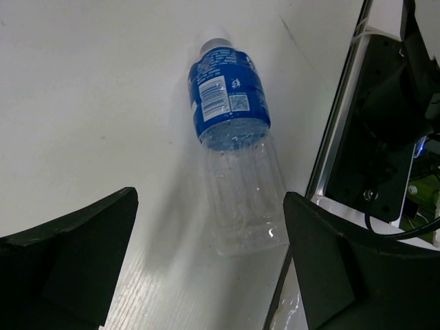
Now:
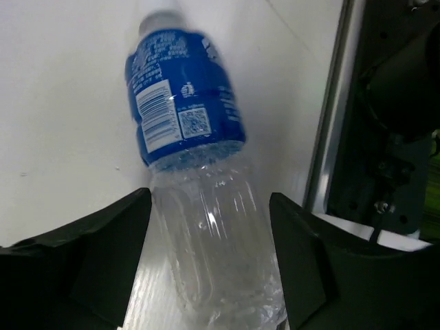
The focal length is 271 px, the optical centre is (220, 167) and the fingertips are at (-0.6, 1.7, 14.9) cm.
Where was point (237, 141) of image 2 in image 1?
[265, 122]
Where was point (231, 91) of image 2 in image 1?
[263, 92]
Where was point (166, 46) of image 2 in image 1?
[224, 56]
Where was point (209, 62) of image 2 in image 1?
[250, 70]
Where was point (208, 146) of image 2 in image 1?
[246, 120]
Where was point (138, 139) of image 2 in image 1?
[196, 116]
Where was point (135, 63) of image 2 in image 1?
[199, 66]
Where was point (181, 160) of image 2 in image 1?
[227, 128]
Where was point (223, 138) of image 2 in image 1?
[257, 116]
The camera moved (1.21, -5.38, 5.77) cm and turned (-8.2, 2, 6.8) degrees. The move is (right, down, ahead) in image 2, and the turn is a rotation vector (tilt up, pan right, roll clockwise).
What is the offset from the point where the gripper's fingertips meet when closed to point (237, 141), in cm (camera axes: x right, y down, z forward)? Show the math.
In image 1: (265, 122)
Lens distortion: small
With the camera's turn undone = (265, 122) rotated by (8.2, -2, -6.8) degrees = (249, 77)
Shift in y = 77 - 141 = -64 px
Pixels from centre = 77 - 167 = -90 px
Depth = (focal length * move down - pixels from centre * move ahead) / shift = (271 * (-5.38) - (-90) * 5.77) / (-64) = (-1457.98 - (-519.3)) / (-64) = -938.68 / (-64) = 14.7 cm
Right of the camera = (x - centre x) * depth / focal length = (237 - 220) * 14.7 / 271 = 0.9 cm
Down from the camera = (y - centre y) * depth / focal length = (141 - 167) * 14.7 / 271 = -1.4 cm
From the fingertips = (right, down, depth) - fingertips = (0.9, -1.4, 14.7) - (-0.6, 1.7, 14.9) = (1.5, -3.1, -0.2) cm
Between the fingers? no
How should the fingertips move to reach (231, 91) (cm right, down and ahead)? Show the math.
In image 1: (263, 92)
Lens distortion: small
With the camera's turn undone = (263, 92) rotated by (8.2, -2, -6.8) degrees = (243, 44)
Shift in y = 44 - 91 = -47 px
Pixels from centre = 44 - 167 = -123 px
Depth = (focal length * move down - pixels from centre * move ahead) / shift = (271 * (-5.38) - (-123) * 5.77) / (-47) = (-1457.98 - (-709.71)) / (-47) = -748.27 / (-47) = 15.9 cm
Right of the camera = (x - centre x) * depth / focal length = (231 - 220) * 15.9 / 271 = 0.6 cm
Down from the camera = (y - centre y) * depth / focal length = (91 - 167) * 15.9 / 271 = -4.5 cm
From the fingertips = (right, down, depth) - fingertips = (0.6, -4.5, 15.9) - (-0.6, 1.7, 14.9) = (1.2, -6.2, 1.0) cm
Between the fingers? no
